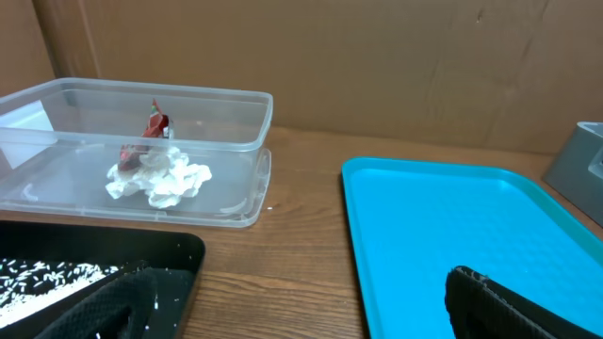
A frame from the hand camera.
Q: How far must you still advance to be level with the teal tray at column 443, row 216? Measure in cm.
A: ~27.1 cm
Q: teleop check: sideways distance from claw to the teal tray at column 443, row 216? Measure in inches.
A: right: 7.4 in
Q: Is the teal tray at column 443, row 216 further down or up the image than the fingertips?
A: up
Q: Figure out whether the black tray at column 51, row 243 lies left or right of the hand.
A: left
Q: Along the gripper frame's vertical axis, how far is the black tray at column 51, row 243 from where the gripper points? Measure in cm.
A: down: 11.7 cm
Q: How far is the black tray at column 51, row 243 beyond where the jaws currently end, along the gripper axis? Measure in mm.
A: ~157 mm
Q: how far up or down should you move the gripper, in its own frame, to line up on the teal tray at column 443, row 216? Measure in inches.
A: down: 6.4 in
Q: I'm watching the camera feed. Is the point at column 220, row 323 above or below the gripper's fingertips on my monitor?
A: below
